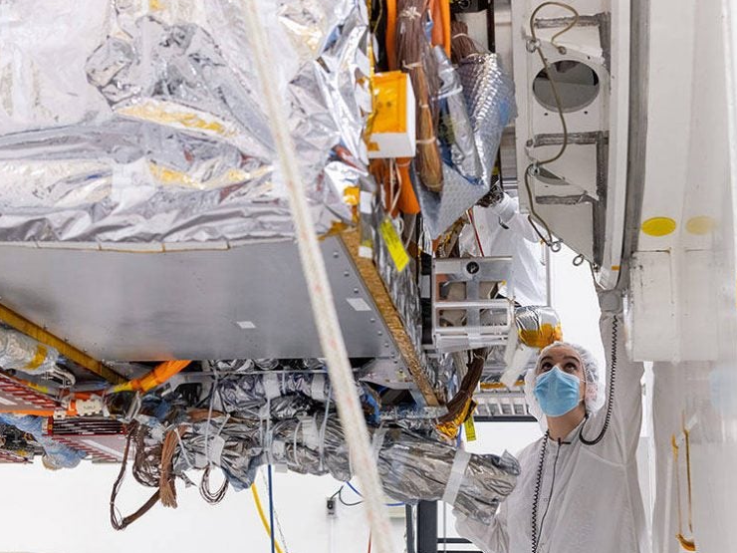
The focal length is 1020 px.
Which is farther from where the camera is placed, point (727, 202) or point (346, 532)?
point (346, 532)

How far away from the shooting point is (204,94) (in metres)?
1.46

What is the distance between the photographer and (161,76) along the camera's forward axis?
145cm

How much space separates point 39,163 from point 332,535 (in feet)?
17.8

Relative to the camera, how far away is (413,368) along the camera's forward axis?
248 centimetres

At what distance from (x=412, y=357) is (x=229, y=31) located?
108 centimetres

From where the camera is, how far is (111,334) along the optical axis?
2.31 meters

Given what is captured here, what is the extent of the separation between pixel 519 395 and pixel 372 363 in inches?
64.3

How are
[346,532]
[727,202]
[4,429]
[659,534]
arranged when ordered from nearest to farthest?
[727,202] < [659,534] < [4,429] < [346,532]

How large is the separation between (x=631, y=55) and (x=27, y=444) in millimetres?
2829

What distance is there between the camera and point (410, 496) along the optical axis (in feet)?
9.05

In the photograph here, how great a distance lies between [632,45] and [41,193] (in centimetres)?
104

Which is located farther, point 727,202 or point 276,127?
point 727,202

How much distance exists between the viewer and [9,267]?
1784 mm

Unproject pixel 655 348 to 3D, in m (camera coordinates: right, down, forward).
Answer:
(0.55, 0.14, 1.97)

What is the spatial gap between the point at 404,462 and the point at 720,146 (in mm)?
1608

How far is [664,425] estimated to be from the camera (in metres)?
2.23

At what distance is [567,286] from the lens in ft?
15.1

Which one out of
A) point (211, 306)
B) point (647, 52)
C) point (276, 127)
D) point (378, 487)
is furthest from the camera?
point (211, 306)

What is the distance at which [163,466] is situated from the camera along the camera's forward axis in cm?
297

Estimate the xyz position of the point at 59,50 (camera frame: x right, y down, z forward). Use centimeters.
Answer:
(-45, -33, 147)

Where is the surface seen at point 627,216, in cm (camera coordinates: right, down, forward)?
(52, -12, 207)

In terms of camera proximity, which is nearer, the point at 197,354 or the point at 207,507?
the point at 197,354
